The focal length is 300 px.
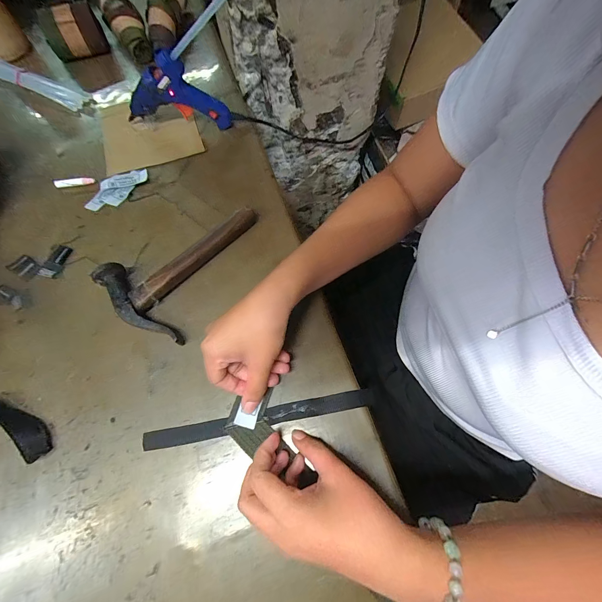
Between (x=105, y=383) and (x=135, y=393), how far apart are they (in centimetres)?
3.4

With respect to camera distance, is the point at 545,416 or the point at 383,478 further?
the point at 383,478

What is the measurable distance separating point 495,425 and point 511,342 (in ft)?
0.223

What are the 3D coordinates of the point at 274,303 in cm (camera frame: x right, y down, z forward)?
(-2.2, 0.2, 25.2)

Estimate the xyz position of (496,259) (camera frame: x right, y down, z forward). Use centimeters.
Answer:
(13.6, -2.9, 20.8)

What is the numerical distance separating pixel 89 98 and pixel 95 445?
50.2 cm

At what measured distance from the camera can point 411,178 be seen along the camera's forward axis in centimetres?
30.7

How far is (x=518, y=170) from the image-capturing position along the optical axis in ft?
0.619

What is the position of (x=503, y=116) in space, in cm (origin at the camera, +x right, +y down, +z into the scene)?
(14.1, -12.8, 20.8)

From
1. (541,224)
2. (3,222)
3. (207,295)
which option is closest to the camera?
(541,224)

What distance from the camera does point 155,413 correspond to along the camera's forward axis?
294 mm

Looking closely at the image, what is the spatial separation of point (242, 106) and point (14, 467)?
54.6cm

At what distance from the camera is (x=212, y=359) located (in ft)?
0.856

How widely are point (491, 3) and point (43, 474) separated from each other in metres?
2.490

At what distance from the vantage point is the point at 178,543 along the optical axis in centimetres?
25.5

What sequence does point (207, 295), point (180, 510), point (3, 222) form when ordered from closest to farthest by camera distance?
point (180, 510), point (207, 295), point (3, 222)

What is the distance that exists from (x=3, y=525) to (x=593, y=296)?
0.473 meters

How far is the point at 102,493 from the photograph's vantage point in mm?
269

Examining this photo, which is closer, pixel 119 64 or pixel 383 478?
pixel 383 478

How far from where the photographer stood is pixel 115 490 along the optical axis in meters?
0.270

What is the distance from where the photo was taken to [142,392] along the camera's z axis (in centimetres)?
30.2

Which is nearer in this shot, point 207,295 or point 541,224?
point 541,224

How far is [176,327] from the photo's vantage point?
324 mm
